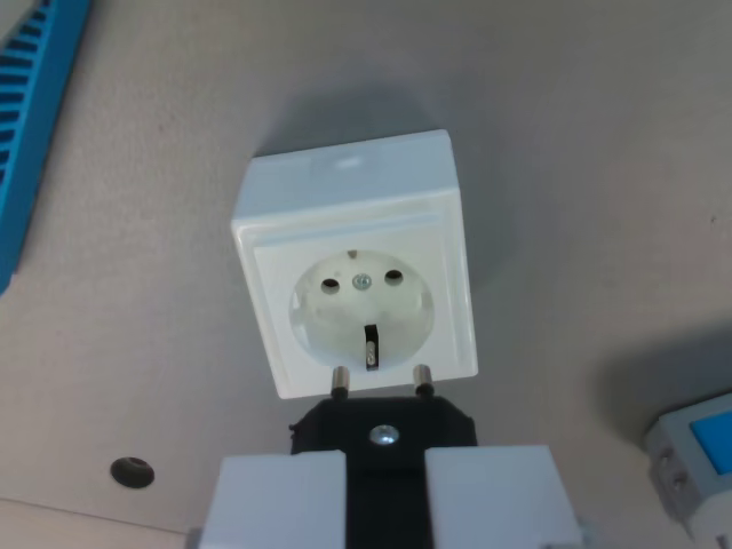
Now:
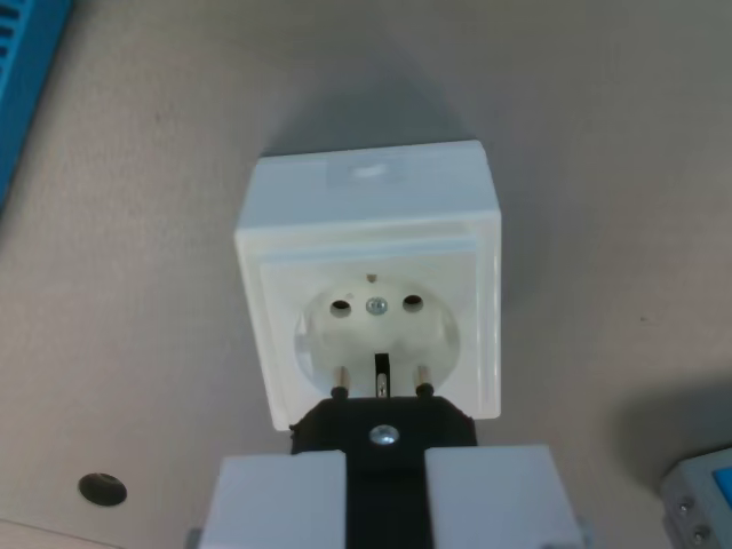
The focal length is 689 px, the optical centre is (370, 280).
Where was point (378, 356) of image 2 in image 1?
[367, 327]
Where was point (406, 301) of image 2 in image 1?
[388, 276]
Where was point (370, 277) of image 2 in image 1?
[350, 253]
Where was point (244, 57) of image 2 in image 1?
[232, 70]
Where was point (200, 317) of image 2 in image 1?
[210, 306]
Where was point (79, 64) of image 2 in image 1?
[89, 86]
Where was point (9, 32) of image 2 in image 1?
[29, 64]
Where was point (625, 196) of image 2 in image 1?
[582, 172]
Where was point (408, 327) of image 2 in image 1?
[392, 300]
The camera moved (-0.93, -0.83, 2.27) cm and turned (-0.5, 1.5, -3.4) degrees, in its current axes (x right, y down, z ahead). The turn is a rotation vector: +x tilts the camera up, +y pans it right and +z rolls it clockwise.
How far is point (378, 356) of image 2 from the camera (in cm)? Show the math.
Match in image 1: (367, 327)
Lens distortion: small
Without the rotation = (367, 327) rotated by (0.5, -1.5, 3.4) degrees = (346, 320)
Disparity in y = 320 - 356 = -36 px
Pixels from centre = 320 - 280 = 40 px
Depth = (focal length · move down - pixels from centre · move ahead) / disparity = (689 · (-0.83) - 40 · 2.27) / (-36) = (-571.87 - 90.8) / (-36) = -662.67 / (-36) = 18.4 cm
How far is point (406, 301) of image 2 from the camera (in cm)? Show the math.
Match in image 1: (388, 276)
Lens distortion: small
Without the rotation = (388, 276) rotated by (0.5, -1.5, 3.4) degrees = (370, 271)
Disparity in x = 370 - 406 = -36 px
Pixels from centre = 370 - 370 = 0 px
Depth = (focal length · move right - pixels from centre · move ahead) / disparity = (689 · (-0.93) - 0 · 2.27) / (-36) = (-640.77 - 0) / (-36) = -640.77 / (-36) = 17.8 cm
